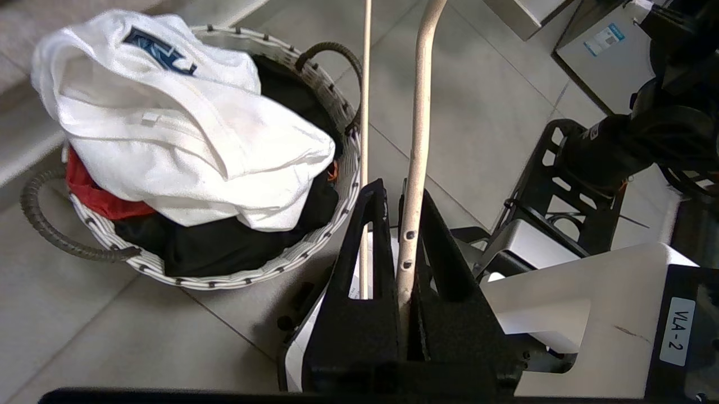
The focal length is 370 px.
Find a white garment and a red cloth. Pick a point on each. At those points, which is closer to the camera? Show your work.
White garment: at (188, 145), depth ≈ 37.9 cm
Red cloth: at (110, 206), depth ≈ 42.0 cm
Depths: 37.9 < 42.0
Closer to the camera: white garment
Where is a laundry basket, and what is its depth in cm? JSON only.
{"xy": [243, 40], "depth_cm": 52.2}
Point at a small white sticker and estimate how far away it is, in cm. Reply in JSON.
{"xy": [677, 331], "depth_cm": 20.1}
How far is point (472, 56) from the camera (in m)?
1.185
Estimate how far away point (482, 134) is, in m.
1.122
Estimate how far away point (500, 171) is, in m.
1.117
